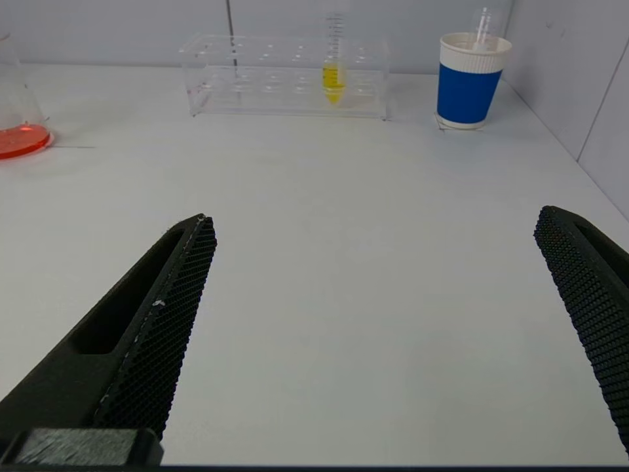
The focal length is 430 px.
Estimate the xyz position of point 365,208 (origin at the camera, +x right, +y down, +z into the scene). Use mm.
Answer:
(45, -23, 367)

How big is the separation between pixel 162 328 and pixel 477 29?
2.203 ft

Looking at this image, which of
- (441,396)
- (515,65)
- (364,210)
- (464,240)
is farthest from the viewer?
(515,65)

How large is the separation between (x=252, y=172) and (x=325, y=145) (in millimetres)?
90

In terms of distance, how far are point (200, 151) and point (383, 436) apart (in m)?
0.340

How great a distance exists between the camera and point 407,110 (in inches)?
21.10

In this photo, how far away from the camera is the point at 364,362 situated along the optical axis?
245mm

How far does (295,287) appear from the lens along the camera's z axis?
29.4 centimetres

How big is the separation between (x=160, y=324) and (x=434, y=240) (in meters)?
0.275

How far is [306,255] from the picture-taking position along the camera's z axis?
32.0 cm

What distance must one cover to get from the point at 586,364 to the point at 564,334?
2.3 cm

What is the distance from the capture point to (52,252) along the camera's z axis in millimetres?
327

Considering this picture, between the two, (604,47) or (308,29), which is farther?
(308,29)

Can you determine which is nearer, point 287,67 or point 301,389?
point 301,389

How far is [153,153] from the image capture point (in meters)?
0.448

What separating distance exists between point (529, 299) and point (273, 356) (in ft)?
0.574

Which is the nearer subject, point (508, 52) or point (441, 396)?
point (441, 396)

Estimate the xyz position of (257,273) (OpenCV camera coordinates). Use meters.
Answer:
(-0.040, 0.027, 0.305)

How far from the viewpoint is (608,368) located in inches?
3.31

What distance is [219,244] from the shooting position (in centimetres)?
33.1

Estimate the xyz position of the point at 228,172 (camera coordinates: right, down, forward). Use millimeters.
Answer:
(-81, -61, 416)

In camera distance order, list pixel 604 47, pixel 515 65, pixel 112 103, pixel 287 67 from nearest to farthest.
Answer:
1. pixel 604 47
2. pixel 112 103
3. pixel 515 65
4. pixel 287 67

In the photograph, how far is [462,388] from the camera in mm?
230
